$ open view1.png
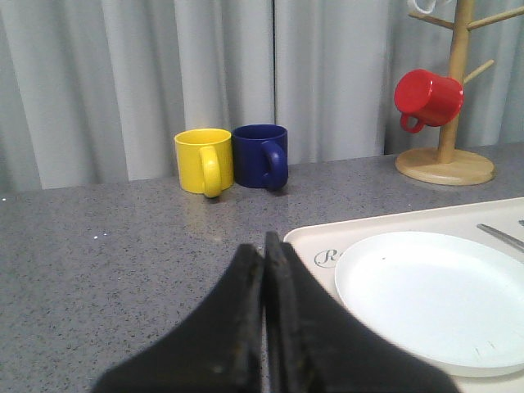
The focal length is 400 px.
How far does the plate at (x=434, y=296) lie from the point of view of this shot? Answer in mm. That's 377 millimeters.
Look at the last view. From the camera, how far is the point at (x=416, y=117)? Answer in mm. Somewhere near 584 millimeters.
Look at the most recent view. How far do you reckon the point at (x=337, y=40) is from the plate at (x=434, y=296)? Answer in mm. The distance is about 440 millimeters.
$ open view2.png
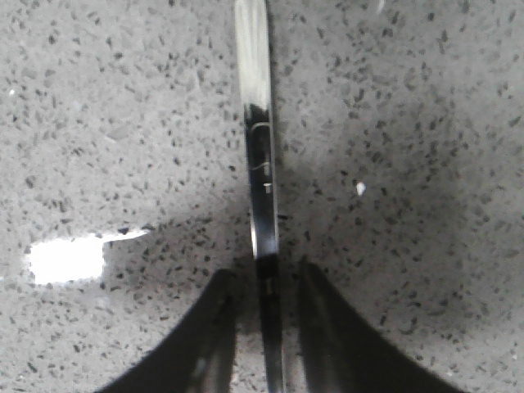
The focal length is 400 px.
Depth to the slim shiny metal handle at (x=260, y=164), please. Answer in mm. 118 millimeters, roughly.
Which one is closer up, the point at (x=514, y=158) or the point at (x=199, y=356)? The point at (x=199, y=356), by the look of it.
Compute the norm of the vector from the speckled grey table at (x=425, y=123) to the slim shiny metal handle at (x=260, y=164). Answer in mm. Roughly 49 millimeters.
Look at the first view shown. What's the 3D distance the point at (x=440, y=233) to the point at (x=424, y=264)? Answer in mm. That's roughly 74 millimeters.
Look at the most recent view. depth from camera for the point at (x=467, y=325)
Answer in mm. It's 127 millimeters away.
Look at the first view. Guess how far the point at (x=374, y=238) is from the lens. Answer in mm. It's 443 millimeters away.
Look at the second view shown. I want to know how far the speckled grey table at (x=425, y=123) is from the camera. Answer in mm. Depth: 117 millimeters.
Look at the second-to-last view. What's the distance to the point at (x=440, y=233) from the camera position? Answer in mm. The camera is 478 millimeters from the point at (x=440, y=233).
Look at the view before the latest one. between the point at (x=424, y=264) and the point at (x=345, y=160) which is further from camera The more distant is the point at (x=345, y=160).
